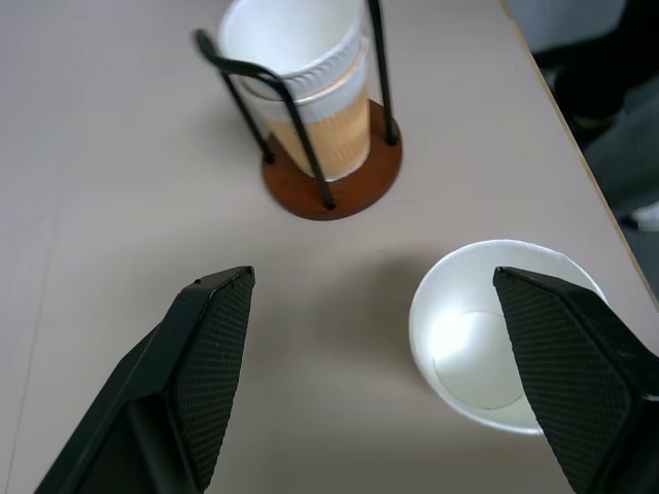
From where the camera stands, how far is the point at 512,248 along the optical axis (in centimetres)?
17.4

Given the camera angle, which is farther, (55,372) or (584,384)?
(55,372)

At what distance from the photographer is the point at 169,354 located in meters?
0.06

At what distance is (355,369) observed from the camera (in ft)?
0.79

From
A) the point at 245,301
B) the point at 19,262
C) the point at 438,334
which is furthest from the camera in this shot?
the point at 19,262

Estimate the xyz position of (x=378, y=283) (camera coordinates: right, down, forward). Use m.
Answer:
(0.031, 0.022, 0.261)

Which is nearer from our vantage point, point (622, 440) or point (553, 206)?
point (622, 440)

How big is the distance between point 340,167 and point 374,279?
0.249ft

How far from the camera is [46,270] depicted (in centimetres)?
30.9

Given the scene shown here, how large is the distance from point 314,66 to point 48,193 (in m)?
0.28

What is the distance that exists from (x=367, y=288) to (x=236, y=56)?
15.5 centimetres

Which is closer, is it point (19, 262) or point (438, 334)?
point (438, 334)

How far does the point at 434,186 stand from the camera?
0.914 ft

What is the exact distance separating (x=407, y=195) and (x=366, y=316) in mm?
89

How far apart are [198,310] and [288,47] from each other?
8.41 inches

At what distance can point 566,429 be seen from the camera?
7.4 centimetres

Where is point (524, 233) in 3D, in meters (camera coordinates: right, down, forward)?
(0.124, -0.010, 0.257)

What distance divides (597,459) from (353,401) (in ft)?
0.59

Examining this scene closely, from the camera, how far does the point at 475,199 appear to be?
0.27 metres

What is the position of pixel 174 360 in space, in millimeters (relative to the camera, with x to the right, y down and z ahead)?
(-24, 17, 63)

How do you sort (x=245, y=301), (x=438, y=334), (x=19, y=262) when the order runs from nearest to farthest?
(x=245, y=301) < (x=438, y=334) < (x=19, y=262)

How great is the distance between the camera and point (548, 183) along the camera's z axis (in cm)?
26.6

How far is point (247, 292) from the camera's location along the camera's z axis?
0.10 meters
